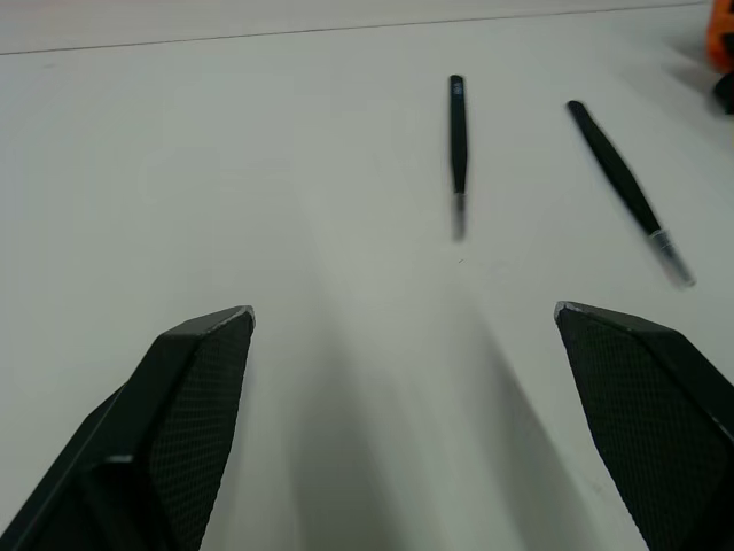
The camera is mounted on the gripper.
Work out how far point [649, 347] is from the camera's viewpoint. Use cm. Roughly 6.9 cm.
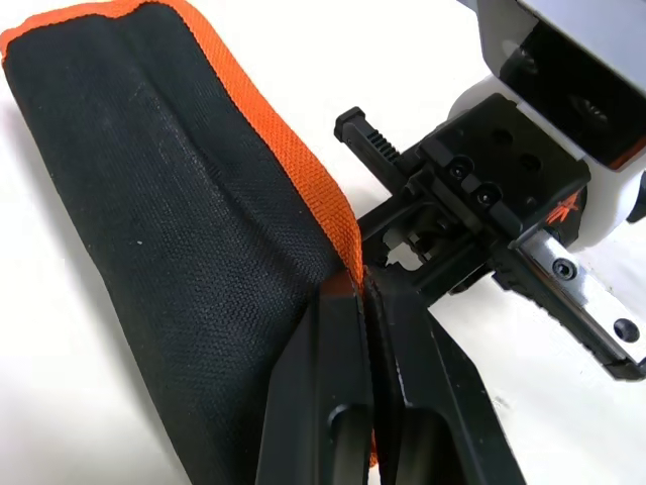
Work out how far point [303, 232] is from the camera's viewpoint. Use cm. Roughly 10.3 cm.
